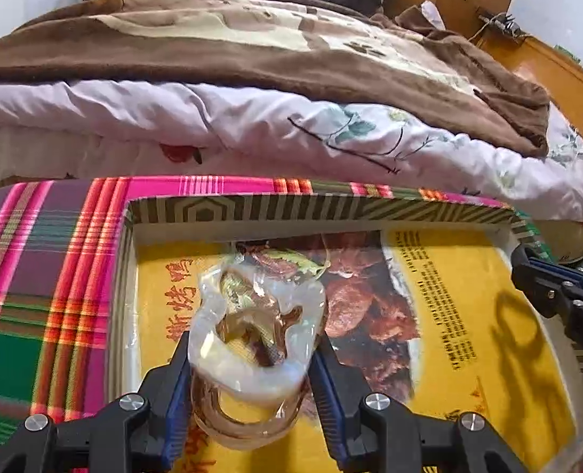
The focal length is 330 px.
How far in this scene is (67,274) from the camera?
0.533ft

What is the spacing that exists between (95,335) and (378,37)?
4.624ft

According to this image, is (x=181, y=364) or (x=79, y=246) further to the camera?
(x=79, y=246)

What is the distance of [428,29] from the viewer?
1.42m

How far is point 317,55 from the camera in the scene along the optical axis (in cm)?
66.3

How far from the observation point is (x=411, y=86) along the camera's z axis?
73.1 cm

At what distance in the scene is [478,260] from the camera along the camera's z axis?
248 millimetres

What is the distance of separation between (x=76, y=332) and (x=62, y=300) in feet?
0.08

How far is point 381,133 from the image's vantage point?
489 millimetres

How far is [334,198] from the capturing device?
0.678 ft

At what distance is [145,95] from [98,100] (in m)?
0.07

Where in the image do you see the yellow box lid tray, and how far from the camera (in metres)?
(463, 334), 0.193 metres

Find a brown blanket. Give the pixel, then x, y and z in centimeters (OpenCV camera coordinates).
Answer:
(233, 41), at (-11.7, -44.1, 63.8)

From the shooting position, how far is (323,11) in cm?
133.7

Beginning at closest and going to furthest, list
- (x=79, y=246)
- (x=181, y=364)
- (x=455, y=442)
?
1. (x=455, y=442)
2. (x=181, y=364)
3. (x=79, y=246)

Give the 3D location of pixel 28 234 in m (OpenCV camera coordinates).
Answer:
(-0.179, -0.004, 0.172)

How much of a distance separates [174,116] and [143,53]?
0.21 metres

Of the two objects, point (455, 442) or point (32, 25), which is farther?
point (32, 25)

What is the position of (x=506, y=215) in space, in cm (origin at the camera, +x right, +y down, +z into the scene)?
(20.6, -2.3, 26.4)
